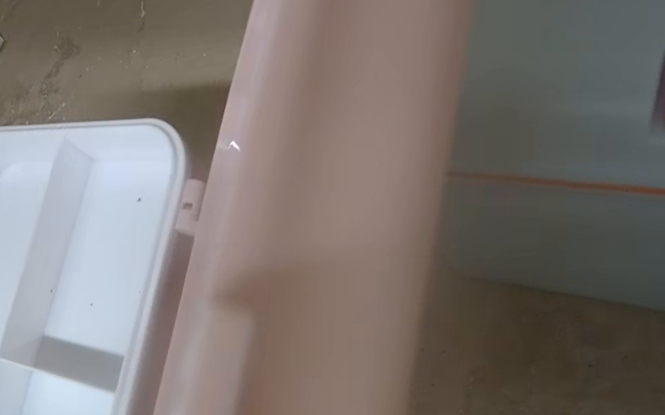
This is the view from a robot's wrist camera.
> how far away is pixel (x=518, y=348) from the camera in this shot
0.296 m
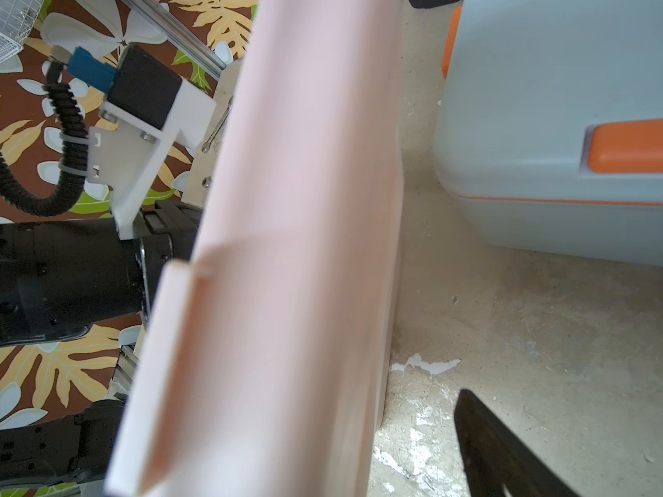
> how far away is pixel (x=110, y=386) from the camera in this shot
0.673 m
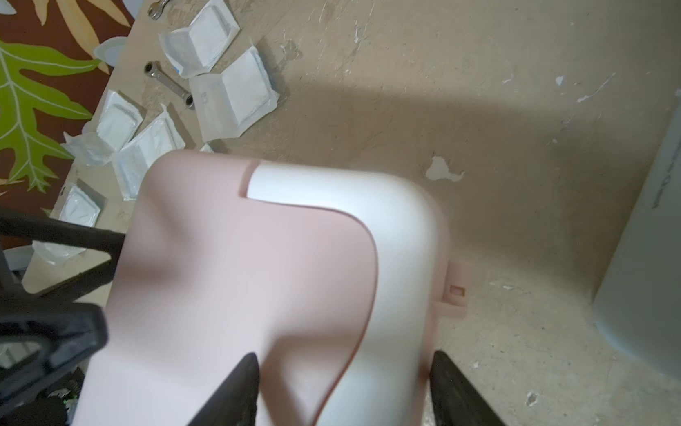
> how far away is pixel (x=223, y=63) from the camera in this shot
0.370 m
